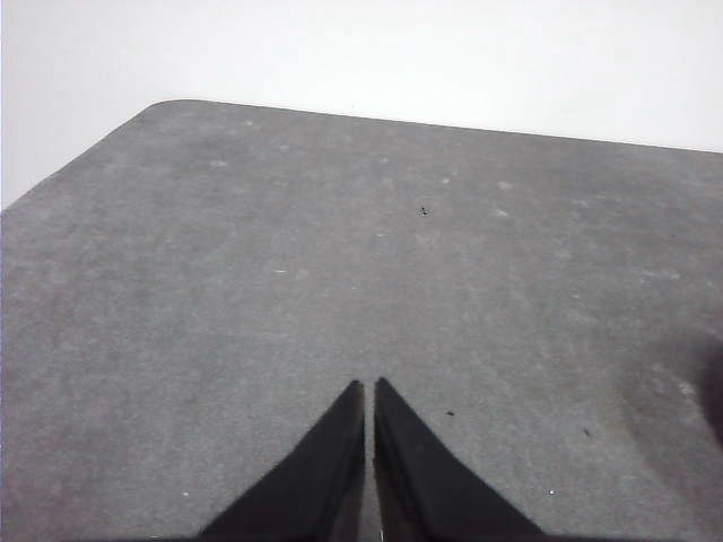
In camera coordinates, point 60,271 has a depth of 14 inches.
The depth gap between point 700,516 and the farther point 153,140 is 13 inches.
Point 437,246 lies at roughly 17 inches from the camera.
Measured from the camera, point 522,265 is 16 inches away.
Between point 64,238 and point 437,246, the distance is 11 inches.
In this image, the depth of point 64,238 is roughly 15 inches.
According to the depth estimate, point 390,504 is 4 inches from the camera.
